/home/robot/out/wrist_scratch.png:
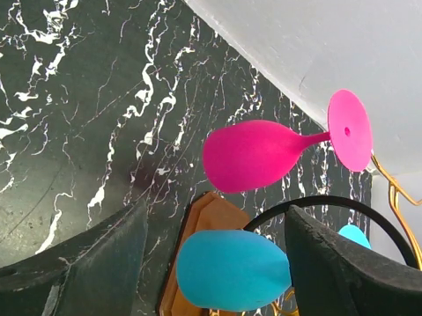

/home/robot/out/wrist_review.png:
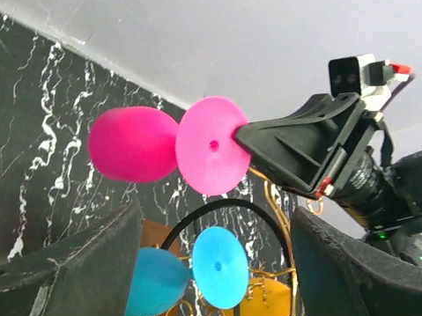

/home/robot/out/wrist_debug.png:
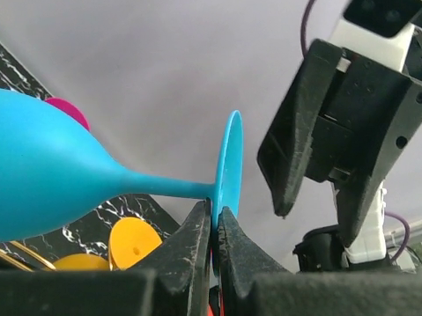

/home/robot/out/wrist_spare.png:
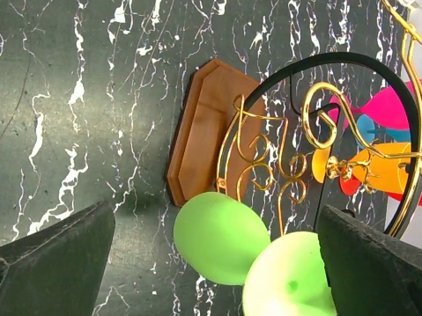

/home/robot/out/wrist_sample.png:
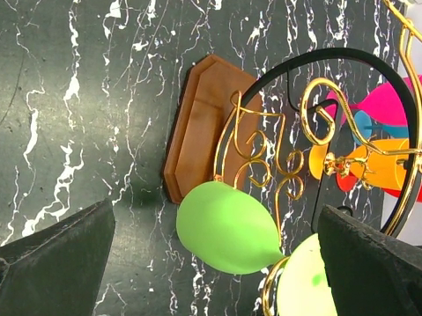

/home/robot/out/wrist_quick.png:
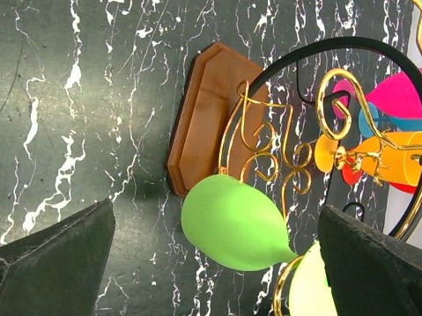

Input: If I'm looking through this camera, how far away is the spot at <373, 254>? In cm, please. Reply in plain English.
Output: From the viewpoint of this photo, the spot at <373, 254> is 9.3 centimeters away.
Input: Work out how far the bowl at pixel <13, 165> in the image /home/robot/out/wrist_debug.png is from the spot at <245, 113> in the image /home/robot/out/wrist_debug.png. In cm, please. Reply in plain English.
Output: Going straight from the bowl at pixel <13, 165> in the image /home/robot/out/wrist_debug.png to the spot at <245, 113> in the image /home/robot/out/wrist_debug.png covers 64.6 centimeters.
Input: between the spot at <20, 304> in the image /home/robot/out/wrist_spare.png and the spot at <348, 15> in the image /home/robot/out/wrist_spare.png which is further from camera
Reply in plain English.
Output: Given the spot at <20, 304> in the image /home/robot/out/wrist_spare.png and the spot at <348, 15> in the image /home/robot/out/wrist_spare.png, the farther one from the lens is the spot at <348, 15> in the image /home/robot/out/wrist_spare.png.
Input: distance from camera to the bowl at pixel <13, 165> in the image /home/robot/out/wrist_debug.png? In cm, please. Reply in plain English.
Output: The bowl at pixel <13, 165> in the image /home/robot/out/wrist_debug.png lies at roughly 14.3 centimeters from the camera.
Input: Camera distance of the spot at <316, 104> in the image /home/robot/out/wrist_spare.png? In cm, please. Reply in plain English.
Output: The range from the camera to the spot at <316, 104> in the image /home/robot/out/wrist_spare.png is 64.0 centimeters.
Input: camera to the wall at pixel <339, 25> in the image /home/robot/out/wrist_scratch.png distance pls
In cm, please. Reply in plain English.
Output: Measured from the camera, the wall at pixel <339, 25> in the image /home/robot/out/wrist_scratch.png is 58.4 centimeters away.
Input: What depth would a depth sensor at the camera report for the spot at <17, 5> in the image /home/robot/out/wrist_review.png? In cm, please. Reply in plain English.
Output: The depth at the spot at <17, 5> in the image /home/robot/out/wrist_review.png is 56.3 centimeters.
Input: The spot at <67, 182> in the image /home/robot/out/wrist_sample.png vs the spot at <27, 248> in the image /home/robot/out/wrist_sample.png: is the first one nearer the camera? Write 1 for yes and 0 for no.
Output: 0
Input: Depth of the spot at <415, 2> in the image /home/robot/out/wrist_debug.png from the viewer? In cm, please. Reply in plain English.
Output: In camera coordinates, the spot at <415, 2> in the image /home/robot/out/wrist_debug.png has a depth of 21.2 centimeters.
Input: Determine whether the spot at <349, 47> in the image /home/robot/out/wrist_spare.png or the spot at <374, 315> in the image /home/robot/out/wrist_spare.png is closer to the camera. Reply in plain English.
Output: Of the spot at <349, 47> in the image /home/robot/out/wrist_spare.png and the spot at <374, 315> in the image /home/robot/out/wrist_spare.png, nearest the camera position is the spot at <374, 315> in the image /home/robot/out/wrist_spare.png.
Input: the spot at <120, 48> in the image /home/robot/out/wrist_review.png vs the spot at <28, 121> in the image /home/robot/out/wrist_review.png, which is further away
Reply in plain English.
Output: For the spot at <120, 48> in the image /home/robot/out/wrist_review.png versus the spot at <28, 121> in the image /home/robot/out/wrist_review.png, the deeper object is the spot at <120, 48> in the image /home/robot/out/wrist_review.png.
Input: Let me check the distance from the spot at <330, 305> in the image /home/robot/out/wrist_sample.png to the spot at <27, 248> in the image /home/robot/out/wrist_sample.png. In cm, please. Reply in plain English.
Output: The distance from the spot at <330, 305> in the image /home/robot/out/wrist_sample.png to the spot at <27, 248> in the image /home/robot/out/wrist_sample.png is 21.3 centimeters.
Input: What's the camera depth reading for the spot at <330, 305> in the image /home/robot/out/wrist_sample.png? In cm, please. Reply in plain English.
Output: The depth of the spot at <330, 305> in the image /home/robot/out/wrist_sample.png is 23.8 centimeters.
